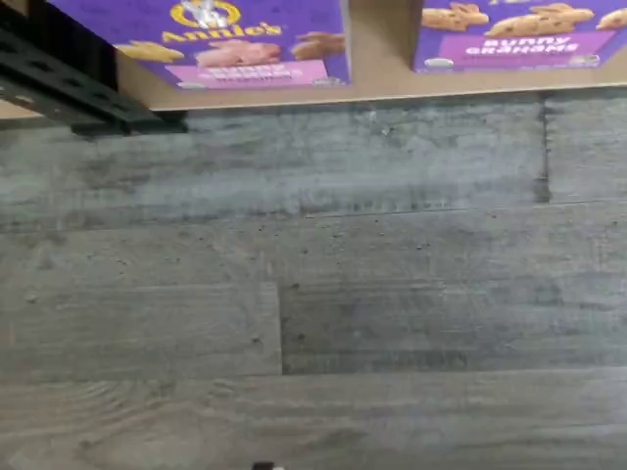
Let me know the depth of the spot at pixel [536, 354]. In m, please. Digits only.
0.513

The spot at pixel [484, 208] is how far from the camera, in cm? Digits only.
52.0

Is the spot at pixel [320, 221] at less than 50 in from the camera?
Yes.

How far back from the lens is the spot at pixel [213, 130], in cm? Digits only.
54.9

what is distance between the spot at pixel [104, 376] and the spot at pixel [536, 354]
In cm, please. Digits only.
39.3

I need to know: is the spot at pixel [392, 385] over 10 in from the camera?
Yes.

